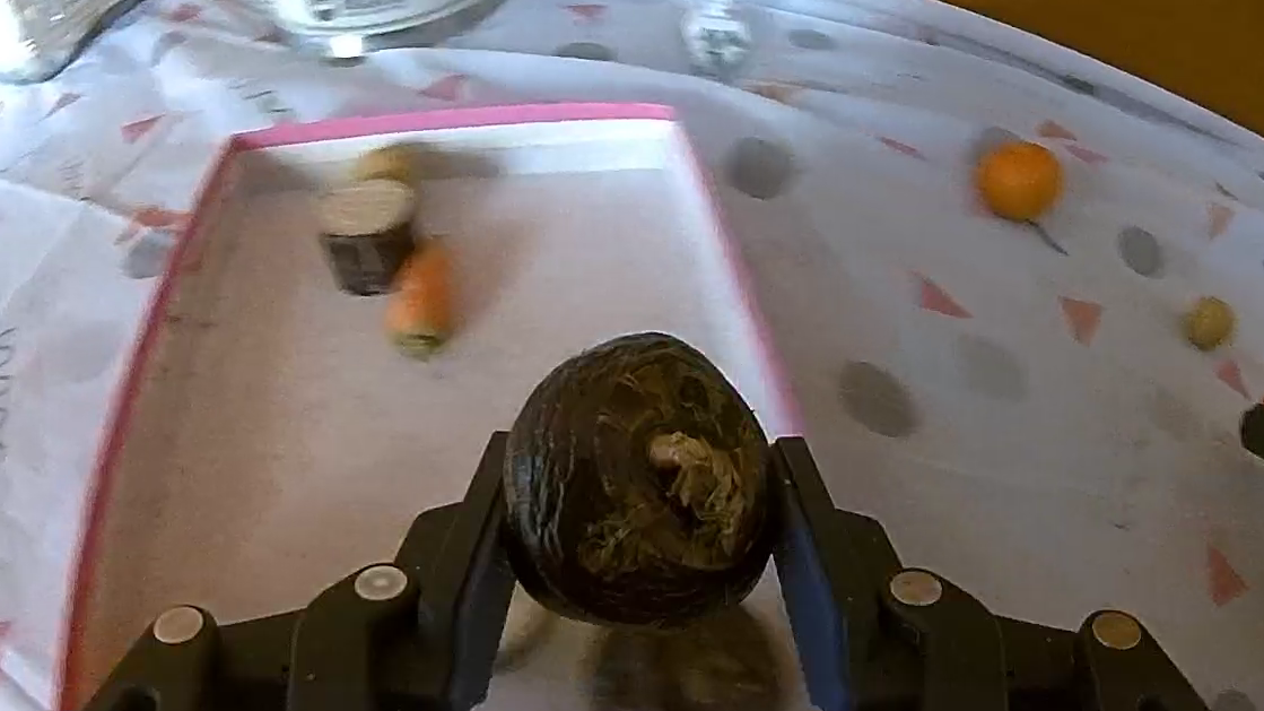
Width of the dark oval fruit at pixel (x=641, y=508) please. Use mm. About 39 mm
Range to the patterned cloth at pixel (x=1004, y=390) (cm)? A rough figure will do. About 23 cm
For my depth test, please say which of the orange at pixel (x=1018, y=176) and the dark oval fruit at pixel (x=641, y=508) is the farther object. The orange
